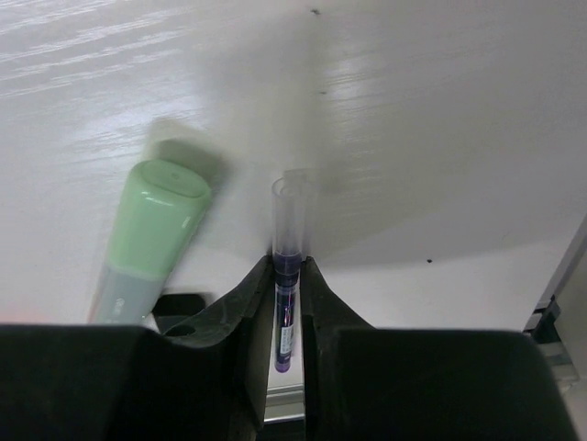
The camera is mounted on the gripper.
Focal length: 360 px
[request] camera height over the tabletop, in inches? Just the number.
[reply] 3.7
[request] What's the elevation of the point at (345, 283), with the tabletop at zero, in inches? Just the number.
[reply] 0.0
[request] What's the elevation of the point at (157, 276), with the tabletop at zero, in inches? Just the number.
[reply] 0.6
